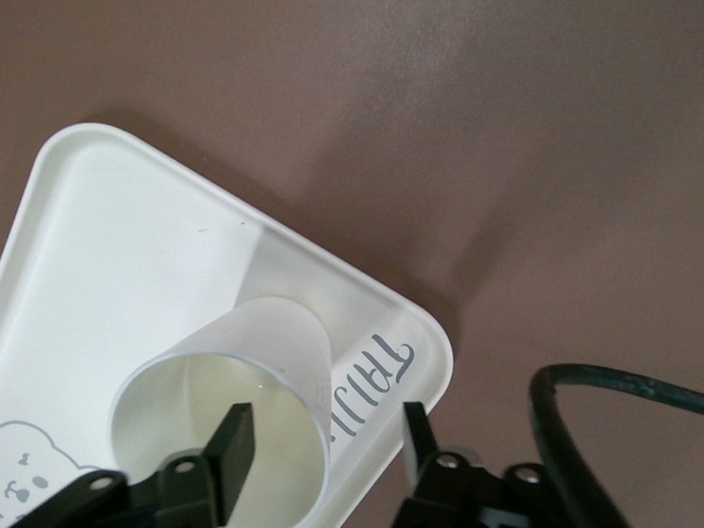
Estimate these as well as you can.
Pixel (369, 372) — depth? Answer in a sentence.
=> Its depth is about 8.7 inches.
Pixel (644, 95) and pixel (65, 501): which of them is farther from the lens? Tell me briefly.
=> Farther: pixel (644, 95)
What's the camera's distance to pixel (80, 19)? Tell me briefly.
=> 7.5 inches or so.
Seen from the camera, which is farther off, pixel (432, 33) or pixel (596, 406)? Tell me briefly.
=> Probably pixel (596, 406).
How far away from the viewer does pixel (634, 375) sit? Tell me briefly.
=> Depth: 8.4 inches.
